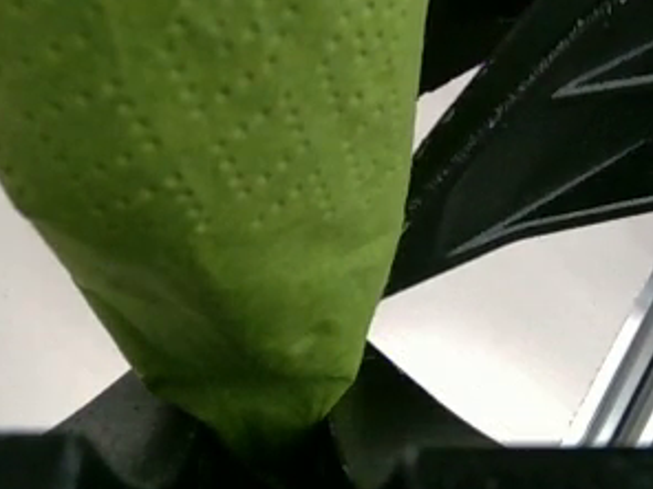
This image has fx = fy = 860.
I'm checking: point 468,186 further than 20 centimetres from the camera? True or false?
False
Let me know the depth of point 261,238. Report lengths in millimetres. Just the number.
70
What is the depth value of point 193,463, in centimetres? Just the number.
7.0
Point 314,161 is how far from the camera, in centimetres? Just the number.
6.6
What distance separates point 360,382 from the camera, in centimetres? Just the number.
9.6
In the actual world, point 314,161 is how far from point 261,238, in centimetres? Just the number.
0.8
